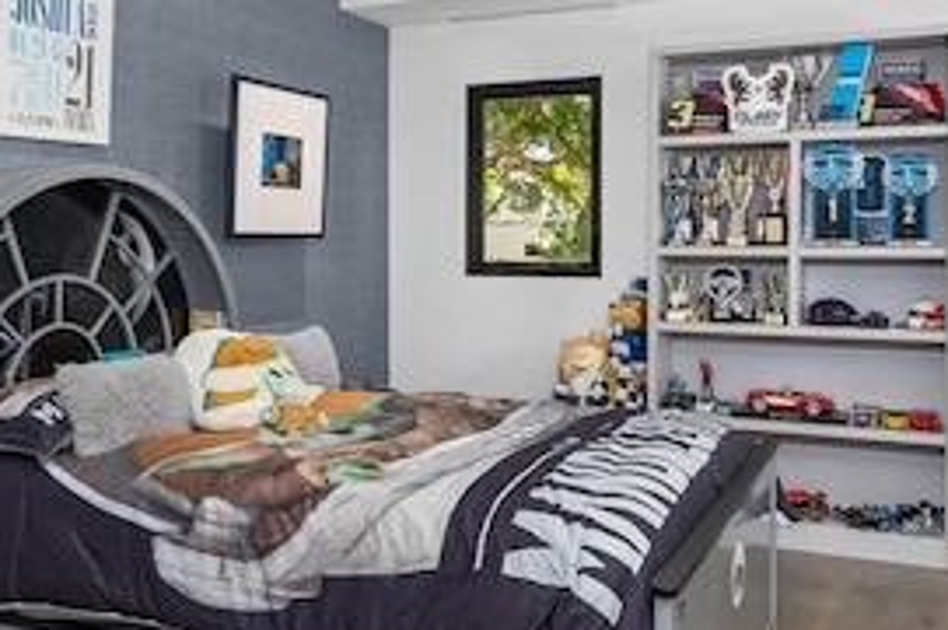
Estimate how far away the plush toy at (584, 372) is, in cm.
492.0
